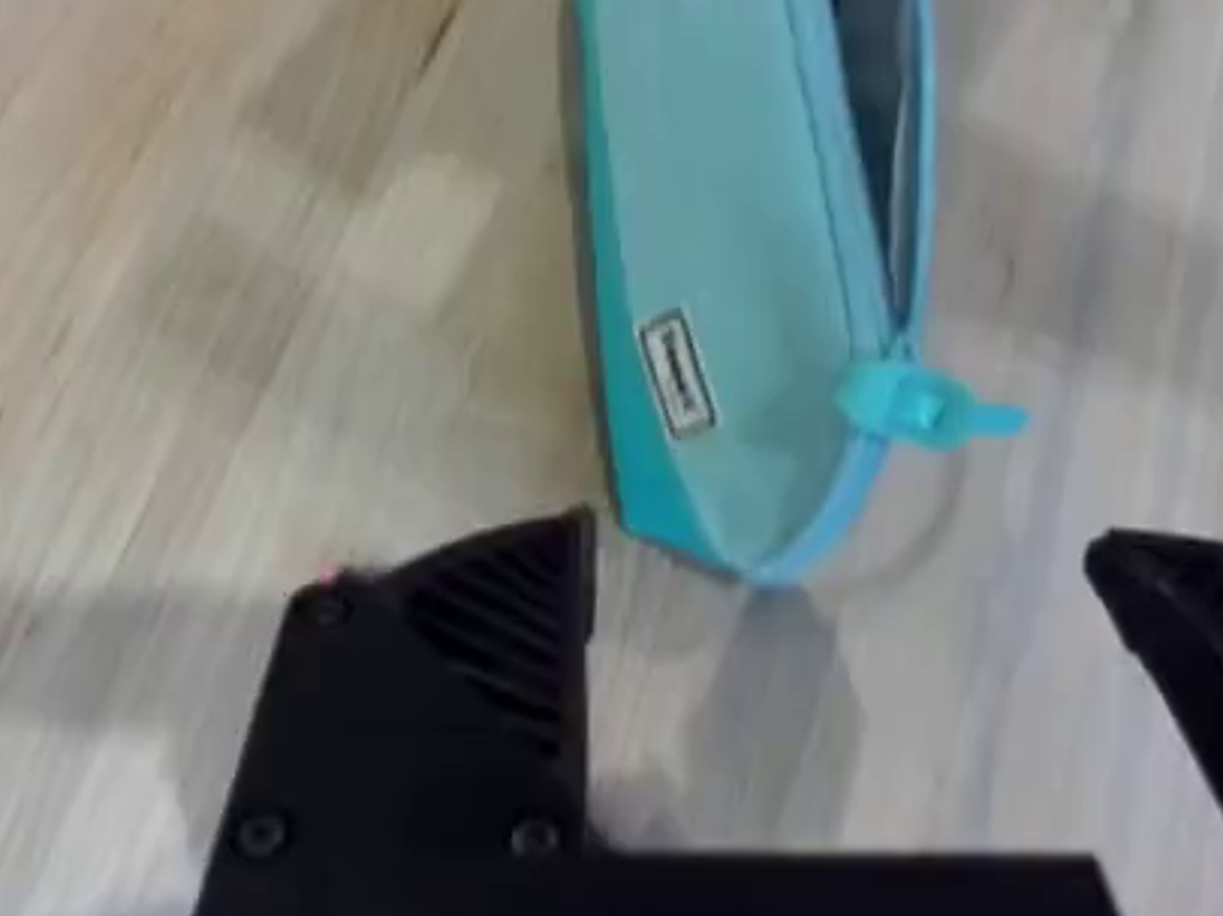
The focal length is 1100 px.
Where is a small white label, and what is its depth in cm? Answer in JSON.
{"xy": [679, 384], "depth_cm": 29.2}
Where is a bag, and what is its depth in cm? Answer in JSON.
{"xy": [760, 91], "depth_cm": 27.0}
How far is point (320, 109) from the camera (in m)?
0.33
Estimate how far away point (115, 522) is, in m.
0.28
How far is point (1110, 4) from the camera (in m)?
0.45
